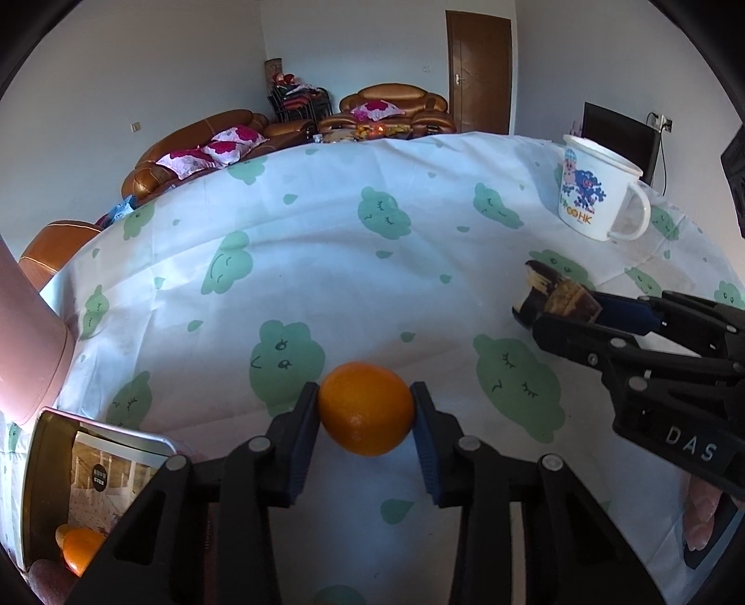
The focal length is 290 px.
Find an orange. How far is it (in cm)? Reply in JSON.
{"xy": [366, 406], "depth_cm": 9.6}
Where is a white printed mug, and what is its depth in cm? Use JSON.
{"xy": [580, 192], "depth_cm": 20.4}
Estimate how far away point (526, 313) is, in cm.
12.9
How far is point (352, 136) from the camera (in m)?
1.660
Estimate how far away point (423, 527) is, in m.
0.092
